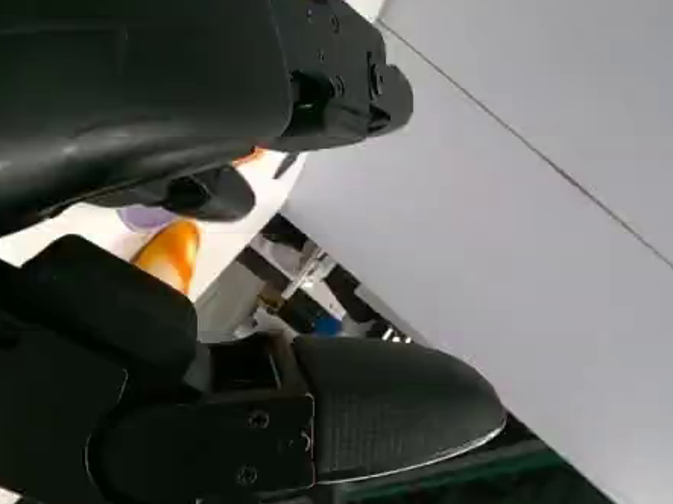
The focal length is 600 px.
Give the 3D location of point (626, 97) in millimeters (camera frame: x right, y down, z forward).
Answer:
(234, -125, 504)

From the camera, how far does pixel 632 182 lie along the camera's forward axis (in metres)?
0.54

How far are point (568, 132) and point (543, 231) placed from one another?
10.8cm

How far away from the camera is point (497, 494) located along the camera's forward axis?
3173mm

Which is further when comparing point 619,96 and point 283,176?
point 283,176

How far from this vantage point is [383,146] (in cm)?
68.2

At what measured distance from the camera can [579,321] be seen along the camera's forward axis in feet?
2.09

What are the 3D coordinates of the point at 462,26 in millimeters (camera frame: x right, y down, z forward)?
(112, -202, 553)

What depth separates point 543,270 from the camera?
2.086 ft

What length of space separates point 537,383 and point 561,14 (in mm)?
416

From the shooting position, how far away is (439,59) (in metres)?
0.58

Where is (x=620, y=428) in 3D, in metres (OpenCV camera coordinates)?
(0.317, 0.199, 0.675)

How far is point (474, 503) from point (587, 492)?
0.62 meters

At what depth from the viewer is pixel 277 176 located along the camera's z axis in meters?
0.70

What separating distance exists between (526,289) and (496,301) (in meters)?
0.05

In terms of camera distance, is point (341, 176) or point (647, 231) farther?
point (341, 176)

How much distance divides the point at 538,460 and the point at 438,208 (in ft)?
8.85

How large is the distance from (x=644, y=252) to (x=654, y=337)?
3.77 inches

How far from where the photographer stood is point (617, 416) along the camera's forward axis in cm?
67.0

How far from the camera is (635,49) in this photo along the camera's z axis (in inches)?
19.01
